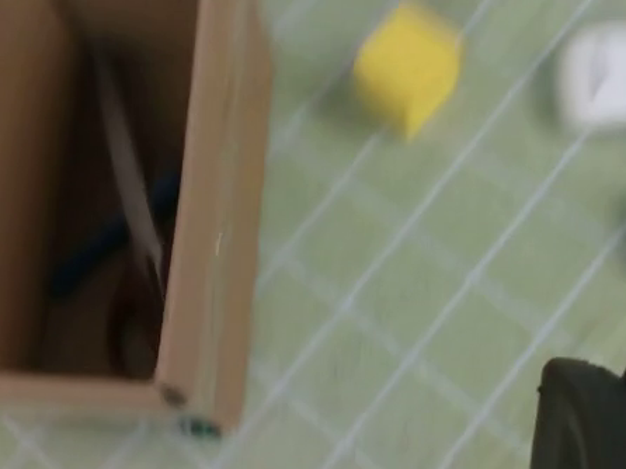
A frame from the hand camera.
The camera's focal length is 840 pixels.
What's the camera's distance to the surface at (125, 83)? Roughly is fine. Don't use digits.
nineteen inches
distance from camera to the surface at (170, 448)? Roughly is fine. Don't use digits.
sixteen inches
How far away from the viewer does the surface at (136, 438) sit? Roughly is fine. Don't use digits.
seventeen inches
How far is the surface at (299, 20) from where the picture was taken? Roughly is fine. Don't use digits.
eighteen inches
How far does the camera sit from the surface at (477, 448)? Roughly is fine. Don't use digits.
fifteen inches
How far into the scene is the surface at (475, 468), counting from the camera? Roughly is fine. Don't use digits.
fifteen inches
